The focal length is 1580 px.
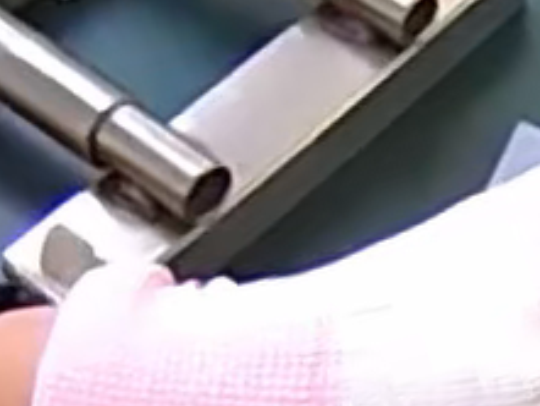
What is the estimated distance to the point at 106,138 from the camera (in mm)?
463

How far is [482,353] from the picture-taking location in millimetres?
246

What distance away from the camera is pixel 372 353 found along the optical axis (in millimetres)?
256

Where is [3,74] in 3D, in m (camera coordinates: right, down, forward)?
(-0.079, -0.038, 0.478)

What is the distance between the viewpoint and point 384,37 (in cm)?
49.1

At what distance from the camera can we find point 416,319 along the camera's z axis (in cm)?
25.6

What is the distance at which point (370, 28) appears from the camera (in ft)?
1.611

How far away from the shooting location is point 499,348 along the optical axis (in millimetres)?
245

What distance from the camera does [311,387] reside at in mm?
255

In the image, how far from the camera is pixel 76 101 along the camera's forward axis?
0.465m
